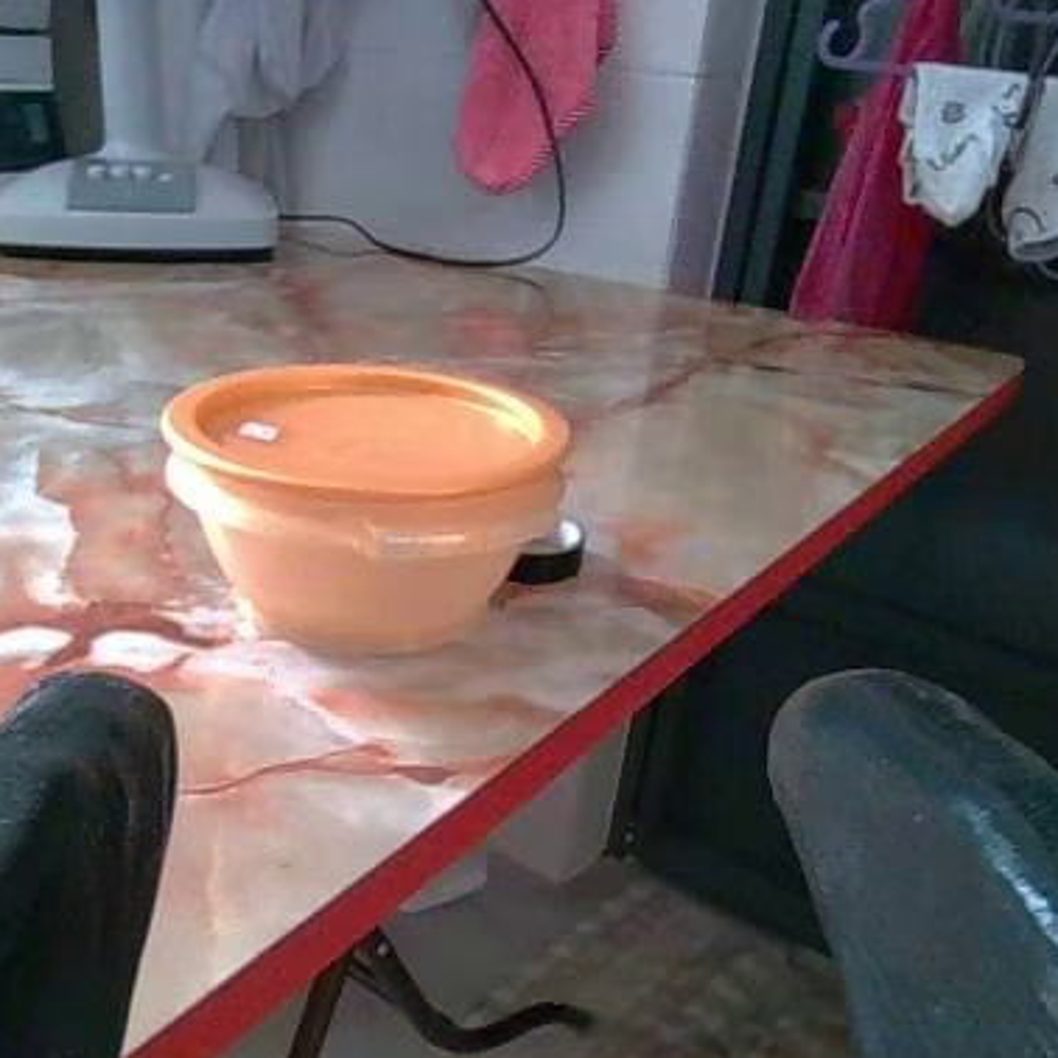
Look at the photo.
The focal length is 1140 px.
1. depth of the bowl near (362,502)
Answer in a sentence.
It's 12.0 inches away.
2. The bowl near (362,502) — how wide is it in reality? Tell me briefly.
Around 4.3 inches across.
